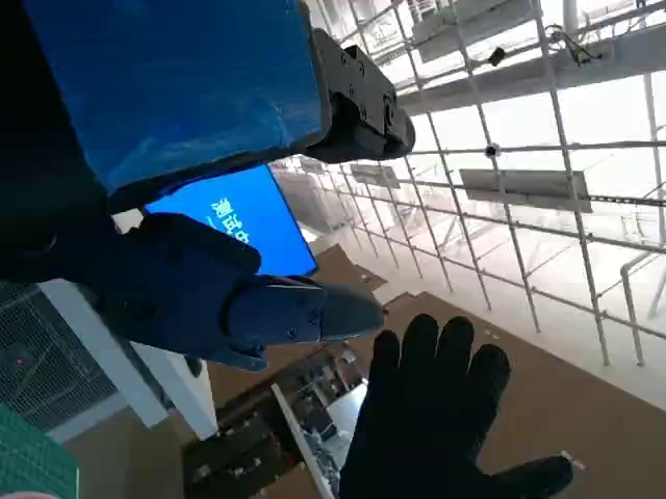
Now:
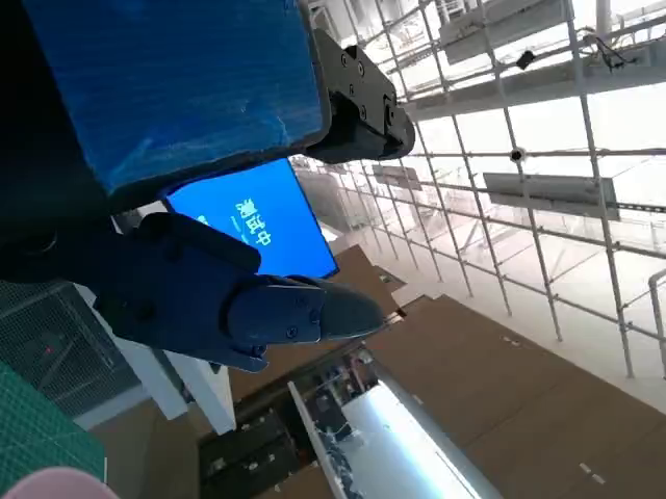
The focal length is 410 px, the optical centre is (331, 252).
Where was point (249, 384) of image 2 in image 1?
[232, 388]
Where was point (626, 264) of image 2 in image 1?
[599, 255]
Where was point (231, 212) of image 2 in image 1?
[207, 212]
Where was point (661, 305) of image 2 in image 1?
[633, 293]
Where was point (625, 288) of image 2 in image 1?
[599, 278]
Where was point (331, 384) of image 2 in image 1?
[315, 384]
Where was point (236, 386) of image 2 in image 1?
[218, 390]
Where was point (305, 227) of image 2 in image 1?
[284, 227]
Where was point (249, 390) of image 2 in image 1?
[232, 394]
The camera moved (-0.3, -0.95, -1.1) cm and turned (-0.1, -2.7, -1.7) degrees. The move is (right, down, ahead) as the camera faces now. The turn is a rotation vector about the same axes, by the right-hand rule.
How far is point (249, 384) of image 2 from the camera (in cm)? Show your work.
Match in image 1: (232, 388)
Lens distortion: small
Without the rotation = (232, 388) rotated by (0.1, 2.7, 1.7) degrees = (248, 383)
Disparity in x = 248 - 249 = -1 px, too small to triangulate
Depth ≈ 258.5 cm
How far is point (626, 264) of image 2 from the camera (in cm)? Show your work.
Match in image 1: (599, 255)
Lens distortion: small
Without the rotation = (599, 255) rotated by (0.1, 2.7, 1.7) degrees = (627, 263)
Disparity in x = 627 - 626 = 1 px, too small to triangulate
Depth ≈ 276.6 cm
